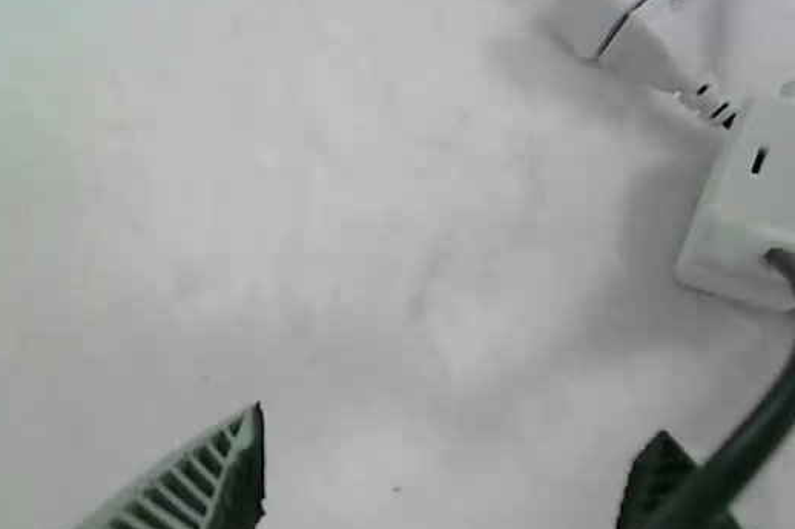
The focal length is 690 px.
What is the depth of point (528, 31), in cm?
21.2
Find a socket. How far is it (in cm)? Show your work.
Position in the image: (742, 216)
Endpoints: (734, 117), (734, 299)
Apparent size = 299 - 117 = 182 px
Physical size ≈ 4.6 cm
Depth = focal length × physical size / apparent size = 690 × 4.6 / 182 = 17.4 cm
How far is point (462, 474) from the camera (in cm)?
17.9
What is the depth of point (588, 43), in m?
0.20
